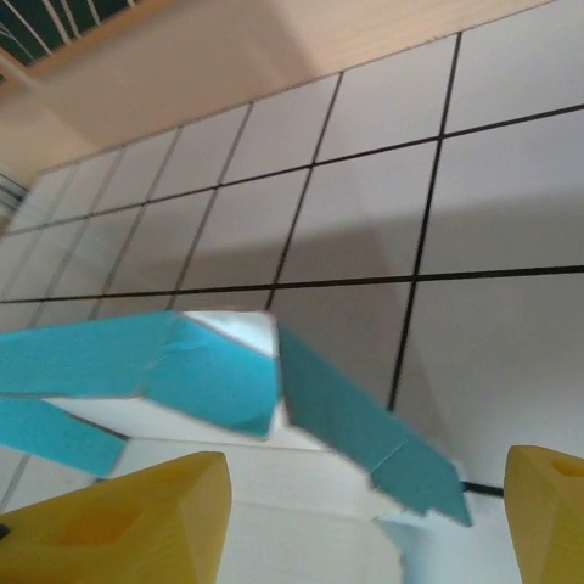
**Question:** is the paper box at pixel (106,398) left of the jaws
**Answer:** yep

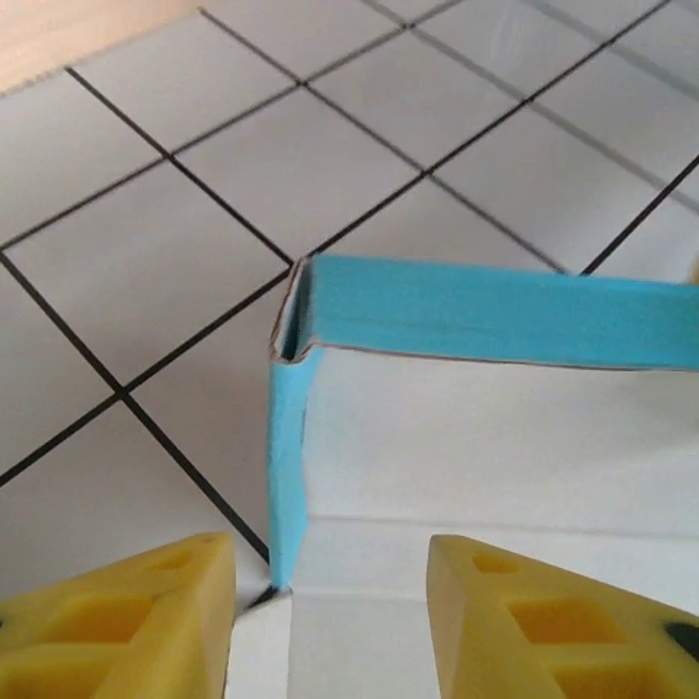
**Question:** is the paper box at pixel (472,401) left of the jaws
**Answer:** nope

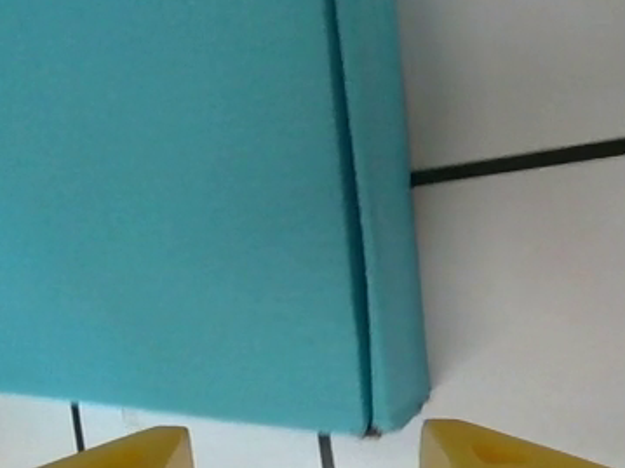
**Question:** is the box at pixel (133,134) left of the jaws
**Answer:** yep

